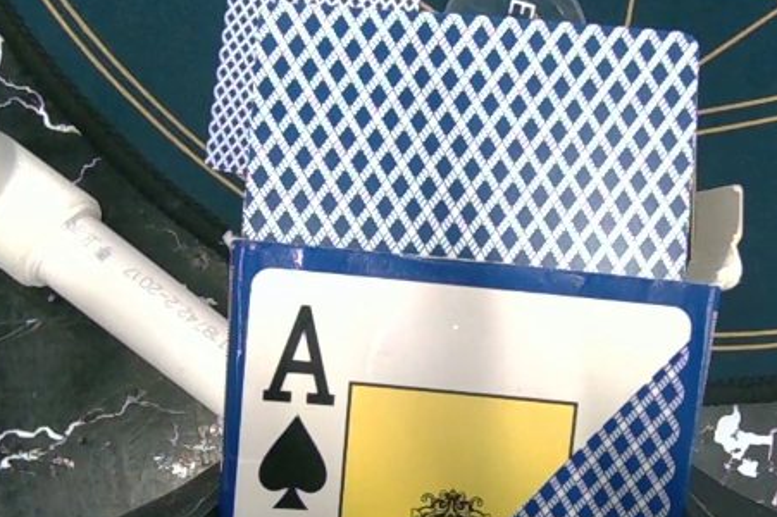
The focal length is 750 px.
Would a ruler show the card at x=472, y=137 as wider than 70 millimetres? No.
